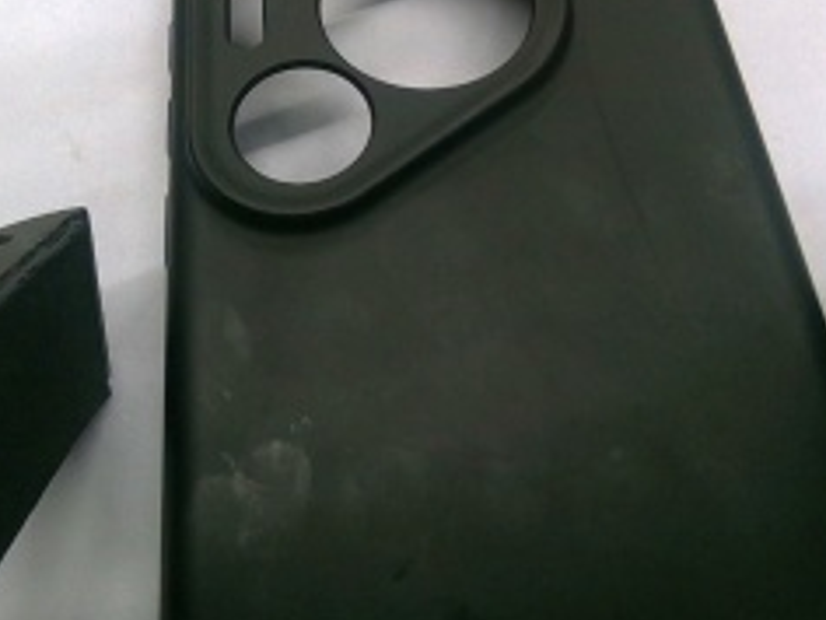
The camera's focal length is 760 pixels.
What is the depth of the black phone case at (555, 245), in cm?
9.1
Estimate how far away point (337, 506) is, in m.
0.078
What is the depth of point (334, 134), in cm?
10.8
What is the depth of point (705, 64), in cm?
10.0
